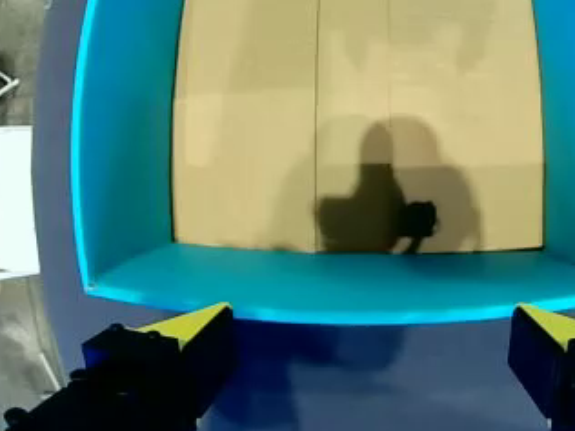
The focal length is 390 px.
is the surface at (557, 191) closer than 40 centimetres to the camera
Yes.

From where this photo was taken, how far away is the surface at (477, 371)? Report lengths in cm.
About 33.6 centimetres.

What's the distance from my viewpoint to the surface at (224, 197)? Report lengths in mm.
About 360 millimetres.

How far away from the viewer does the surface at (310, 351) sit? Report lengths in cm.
About 36.9 centimetres.

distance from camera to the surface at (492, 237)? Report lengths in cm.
About 31.0 centimetres.

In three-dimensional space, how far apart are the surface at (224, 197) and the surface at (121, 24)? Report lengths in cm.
About 18.1 centimetres.

